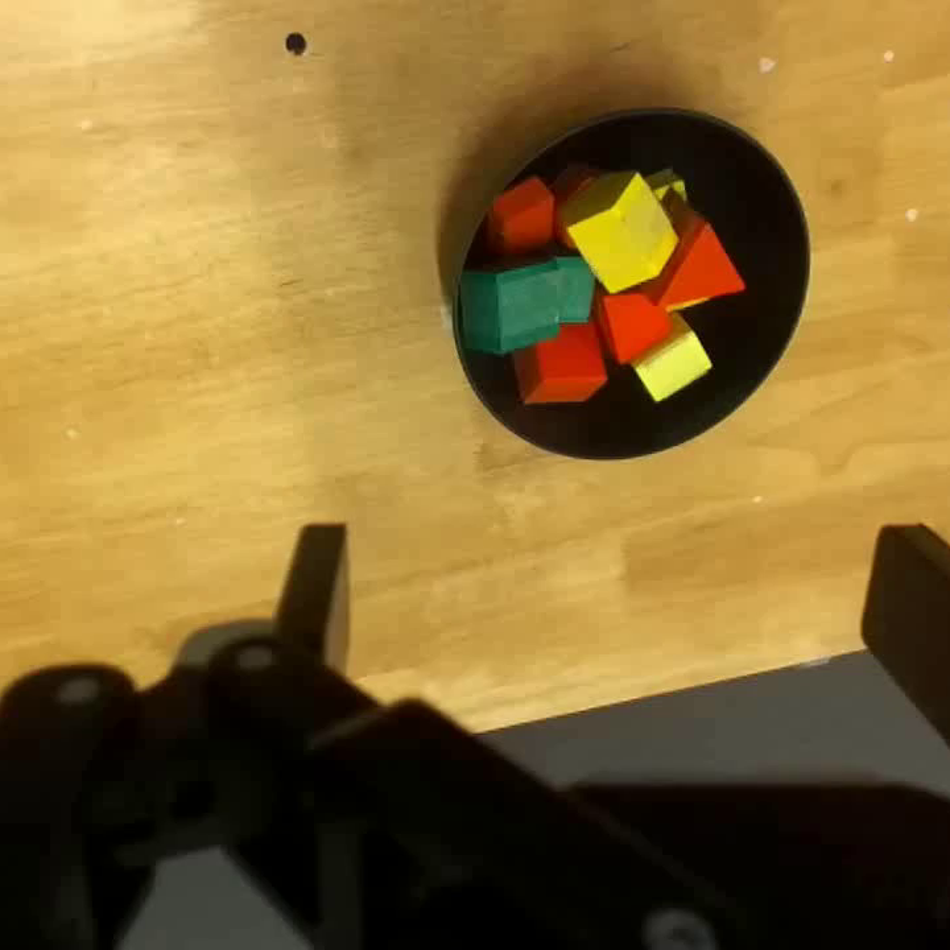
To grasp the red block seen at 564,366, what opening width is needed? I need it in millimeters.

45 mm.

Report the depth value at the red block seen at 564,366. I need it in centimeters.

49 cm.

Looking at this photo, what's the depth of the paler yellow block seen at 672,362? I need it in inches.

19 in.

